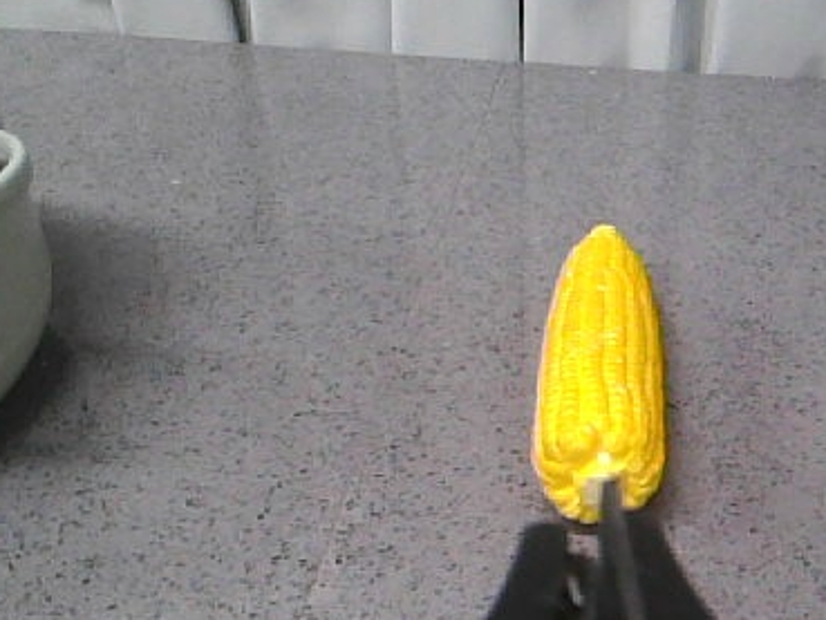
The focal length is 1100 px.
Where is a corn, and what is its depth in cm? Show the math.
Position in the image: (603, 359)
Opposite edges: (540, 374), (661, 374)
Size in pixels = 661 - 540 = 121 px
True size ~ 4.6 cm
Distance = focal length * true size / size in pixels = 1100 * 4.6 / 121 = 41.8 cm
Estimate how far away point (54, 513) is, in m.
0.407
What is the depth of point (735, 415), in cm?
46.4
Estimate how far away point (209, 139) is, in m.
0.656
